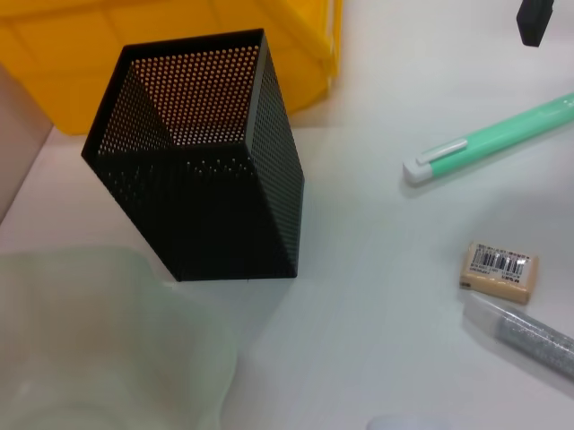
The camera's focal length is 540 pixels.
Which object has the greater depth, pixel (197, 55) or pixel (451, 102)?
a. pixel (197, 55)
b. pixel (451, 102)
b
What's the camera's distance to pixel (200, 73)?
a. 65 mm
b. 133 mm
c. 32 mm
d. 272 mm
d
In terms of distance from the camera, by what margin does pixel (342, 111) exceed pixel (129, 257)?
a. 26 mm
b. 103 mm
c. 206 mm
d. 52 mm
b
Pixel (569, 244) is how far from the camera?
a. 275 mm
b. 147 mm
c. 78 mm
a
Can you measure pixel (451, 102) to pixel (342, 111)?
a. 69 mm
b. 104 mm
a
